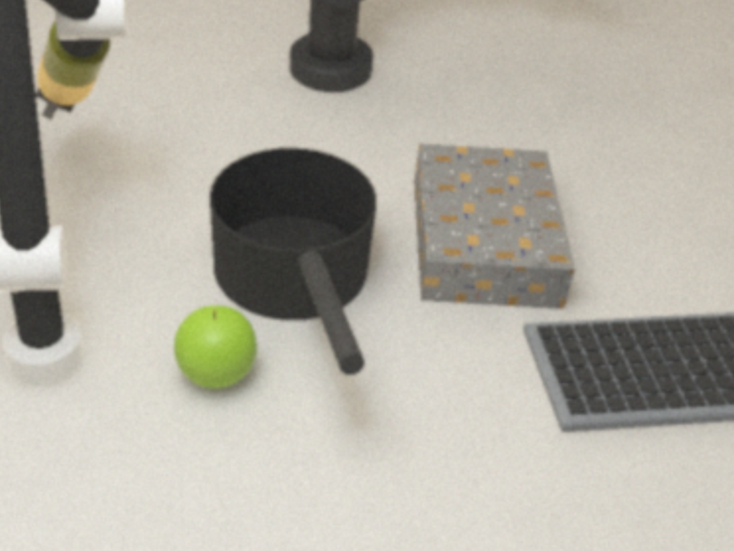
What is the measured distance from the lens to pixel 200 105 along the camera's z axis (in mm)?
1306

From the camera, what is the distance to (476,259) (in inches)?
40.80

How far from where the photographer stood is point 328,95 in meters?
1.34

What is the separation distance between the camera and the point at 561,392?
0.97 metres

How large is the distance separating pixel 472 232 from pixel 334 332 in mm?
265

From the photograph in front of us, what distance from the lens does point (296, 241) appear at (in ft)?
3.66

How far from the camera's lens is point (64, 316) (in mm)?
962

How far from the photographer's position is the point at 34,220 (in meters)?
0.85

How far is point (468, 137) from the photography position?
1.30 m

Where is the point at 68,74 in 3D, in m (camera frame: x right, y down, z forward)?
(-0.291, -0.196, 0.976)

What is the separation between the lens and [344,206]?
43.80 inches

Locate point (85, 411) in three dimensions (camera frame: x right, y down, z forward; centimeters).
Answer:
(-25.5, 12.3, 92.6)

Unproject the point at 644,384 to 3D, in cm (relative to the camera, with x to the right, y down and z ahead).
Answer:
(26.0, 10.1, 98.4)
